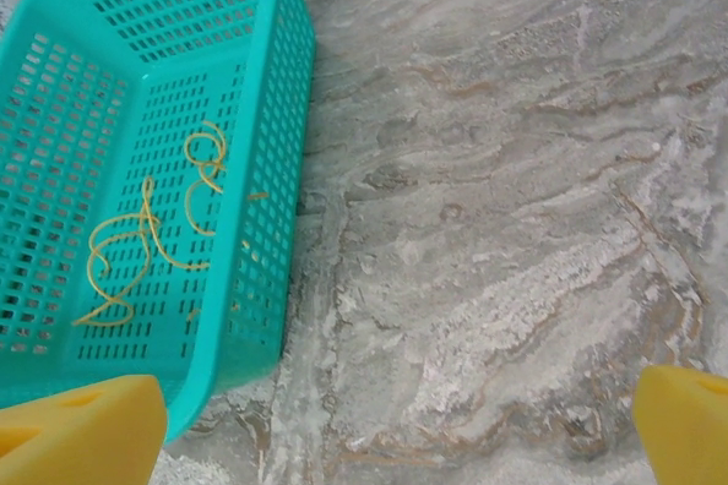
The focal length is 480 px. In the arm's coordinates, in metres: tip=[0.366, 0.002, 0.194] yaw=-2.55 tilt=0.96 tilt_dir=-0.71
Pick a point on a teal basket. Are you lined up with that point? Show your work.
Teal basket: pixel (175, 28)
Where the gripper would land if lowered straight down: (521, 427)
Gap right in the picture ≈ -0.250 m
Gap up in the picture ≈ 0.326 m
Picture right, in the arm's axes = (cos(yaw), sin(yaw)) = (cos(-2.55), sin(-2.55)) = (-0.830, -0.558)
Picture up, in the arm's axes = (-sin(yaw), cos(yaw)) = (0.558, -0.830)
Move = gap right × picture right + gap up × picture up = -0.250 × (-0.830, -0.558) + 0.326 × (0.558, -0.830) = (0.389, -0.131) m
New position = tip + move = (0.366, 0.002) + (0.389, -0.131) = (0.755, -0.129) m
Distance to move = √(0.389² + (-0.131)²) = 0.410 m
Lined up (within 0.02 m)? 0.410 ≥ 0.02, so no
